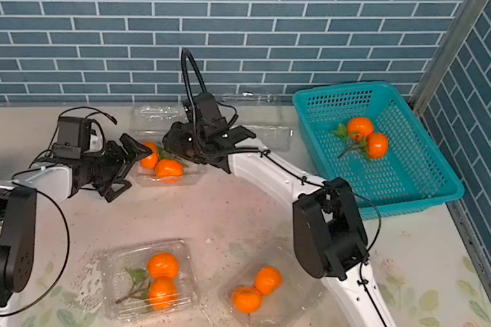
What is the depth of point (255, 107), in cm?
127.8
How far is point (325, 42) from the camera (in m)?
1.12
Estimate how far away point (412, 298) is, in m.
0.91
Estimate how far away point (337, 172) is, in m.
1.10
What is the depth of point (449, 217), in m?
1.04
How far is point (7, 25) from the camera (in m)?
1.08
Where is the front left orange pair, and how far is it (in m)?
(156, 284), 0.866 m
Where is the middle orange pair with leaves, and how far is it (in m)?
(358, 128), 1.129 m
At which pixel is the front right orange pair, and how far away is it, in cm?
(248, 299), 85.6 cm
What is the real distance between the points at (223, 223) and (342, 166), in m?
0.32
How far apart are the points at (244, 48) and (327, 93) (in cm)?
23.0
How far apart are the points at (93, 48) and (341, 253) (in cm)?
74.6
